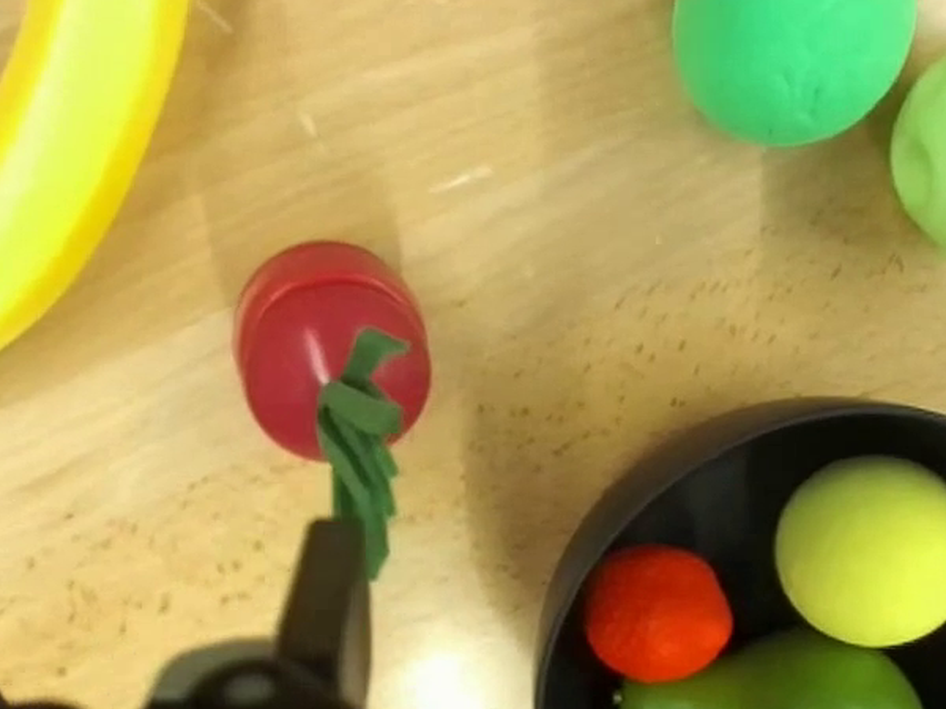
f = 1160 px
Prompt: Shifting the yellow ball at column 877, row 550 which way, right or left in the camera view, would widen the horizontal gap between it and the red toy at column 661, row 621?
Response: right

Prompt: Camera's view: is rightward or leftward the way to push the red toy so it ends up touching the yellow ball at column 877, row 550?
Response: rightward

